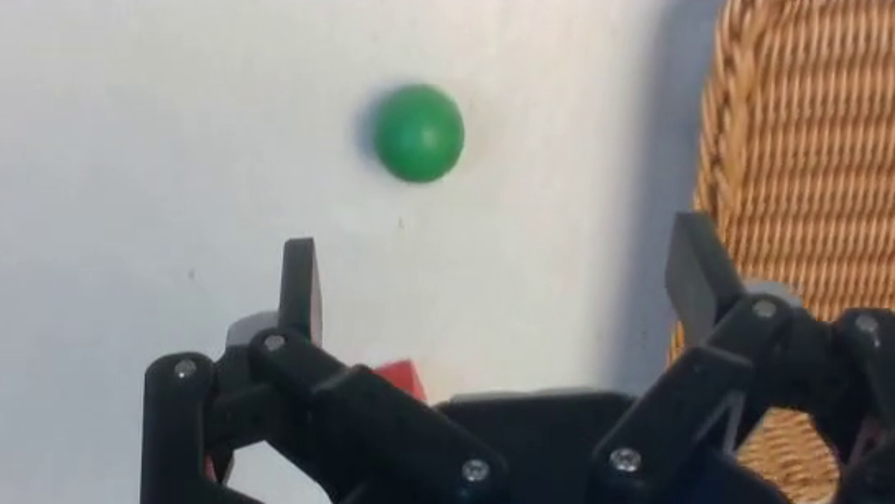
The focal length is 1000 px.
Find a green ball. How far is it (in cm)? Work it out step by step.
Position in the image: (420, 130)
Edges: (414, 84), (414, 183)
Size in pixels = 183 - 84 = 99 px
Actual size ≈ 4.3 cm
Distance from the camera = focal length * actual size / size in pixels = 1000 * 4.3 / 99 = 43.4 cm
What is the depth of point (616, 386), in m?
0.59
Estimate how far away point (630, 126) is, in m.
0.49
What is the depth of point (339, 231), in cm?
52.0
